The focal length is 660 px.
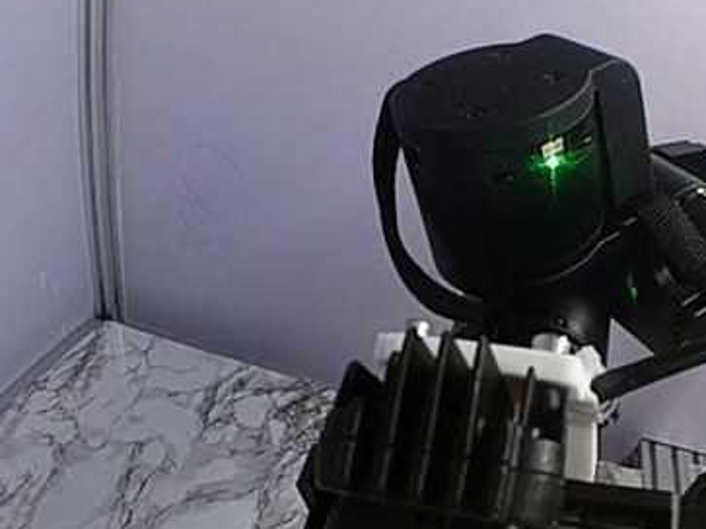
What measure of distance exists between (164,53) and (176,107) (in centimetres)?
6.7

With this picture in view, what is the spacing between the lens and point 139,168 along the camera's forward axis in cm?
79.8

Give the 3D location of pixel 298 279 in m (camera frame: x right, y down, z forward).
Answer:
(-0.064, 0.017, 0.779)

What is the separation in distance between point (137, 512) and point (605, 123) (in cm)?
54.9

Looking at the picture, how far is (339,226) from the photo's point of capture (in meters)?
0.734

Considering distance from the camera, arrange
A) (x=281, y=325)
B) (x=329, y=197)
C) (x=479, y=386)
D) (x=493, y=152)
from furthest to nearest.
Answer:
(x=281, y=325)
(x=329, y=197)
(x=493, y=152)
(x=479, y=386)

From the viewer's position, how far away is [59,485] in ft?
1.904

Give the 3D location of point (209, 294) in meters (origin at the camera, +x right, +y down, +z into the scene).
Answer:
(-0.186, 0.037, 0.835)

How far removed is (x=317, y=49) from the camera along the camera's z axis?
662 millimetres

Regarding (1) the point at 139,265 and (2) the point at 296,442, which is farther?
(1) the point at 139,265

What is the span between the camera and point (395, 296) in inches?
29.17

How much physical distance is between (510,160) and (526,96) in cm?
2.0

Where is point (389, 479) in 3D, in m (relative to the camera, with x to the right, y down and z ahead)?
(0.005, 0.029, 0.086)

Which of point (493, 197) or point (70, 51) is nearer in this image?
point (493, 197)

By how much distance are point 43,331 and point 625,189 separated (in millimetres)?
760

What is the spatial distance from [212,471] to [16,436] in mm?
227

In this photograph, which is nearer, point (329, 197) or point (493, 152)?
point (493, 152)

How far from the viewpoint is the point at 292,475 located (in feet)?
2.066

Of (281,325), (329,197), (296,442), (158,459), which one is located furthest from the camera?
(281,325)

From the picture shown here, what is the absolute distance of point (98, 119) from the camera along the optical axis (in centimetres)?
76.8

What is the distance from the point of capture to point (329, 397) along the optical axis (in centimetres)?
74.6

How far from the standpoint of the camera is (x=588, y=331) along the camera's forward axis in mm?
205

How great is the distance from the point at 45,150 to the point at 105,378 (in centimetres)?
27.8
